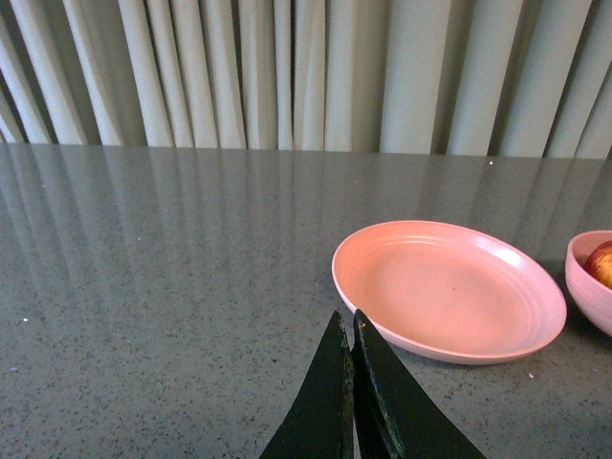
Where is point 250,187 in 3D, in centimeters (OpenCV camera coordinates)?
(-8.5, -7.2, 58.0)

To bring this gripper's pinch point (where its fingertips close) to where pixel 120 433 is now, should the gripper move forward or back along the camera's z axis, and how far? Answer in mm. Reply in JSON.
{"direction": "forward", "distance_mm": 133}

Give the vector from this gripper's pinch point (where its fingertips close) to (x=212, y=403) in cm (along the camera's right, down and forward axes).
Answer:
(-7.1, 9.1, 15.2)

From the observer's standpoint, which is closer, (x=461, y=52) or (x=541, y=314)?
(x=541, y=314)

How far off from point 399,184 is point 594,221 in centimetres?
26.4

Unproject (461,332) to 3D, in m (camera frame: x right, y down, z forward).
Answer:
(0.128, 0.080, 0.311)

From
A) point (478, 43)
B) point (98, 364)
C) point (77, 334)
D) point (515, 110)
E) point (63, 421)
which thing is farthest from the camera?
point (515, 110)

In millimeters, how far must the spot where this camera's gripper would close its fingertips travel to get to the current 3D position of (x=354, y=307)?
204

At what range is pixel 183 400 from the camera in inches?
10.06

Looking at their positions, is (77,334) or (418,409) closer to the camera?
(418,409)

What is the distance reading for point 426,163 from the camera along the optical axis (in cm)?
69.7

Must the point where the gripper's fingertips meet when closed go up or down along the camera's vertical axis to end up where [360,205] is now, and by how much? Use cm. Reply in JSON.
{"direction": "up", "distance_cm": 6.3}

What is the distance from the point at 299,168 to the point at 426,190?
0.212 m

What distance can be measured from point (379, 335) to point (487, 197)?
0.547 meters

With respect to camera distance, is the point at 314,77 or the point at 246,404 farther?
the point at 314,77

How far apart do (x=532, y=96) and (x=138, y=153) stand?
724 millimetres

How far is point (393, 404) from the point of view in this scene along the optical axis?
6.7cm

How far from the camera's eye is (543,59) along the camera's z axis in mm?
634

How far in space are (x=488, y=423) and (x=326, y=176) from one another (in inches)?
17.77

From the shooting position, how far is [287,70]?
0.664 metres

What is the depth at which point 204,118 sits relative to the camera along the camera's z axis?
0.714m

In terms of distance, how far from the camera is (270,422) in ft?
0.794

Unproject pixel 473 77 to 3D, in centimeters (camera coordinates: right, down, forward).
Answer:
(29.3, -27.4, 66.1)

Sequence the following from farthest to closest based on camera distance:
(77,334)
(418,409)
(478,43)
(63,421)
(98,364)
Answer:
(478,43)
(77,334)
(98,364)
(63,421)
(418,409)

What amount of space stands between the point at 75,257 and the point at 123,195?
16.5 cm

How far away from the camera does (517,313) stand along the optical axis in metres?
0.329

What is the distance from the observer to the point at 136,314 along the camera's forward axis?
0.329 m
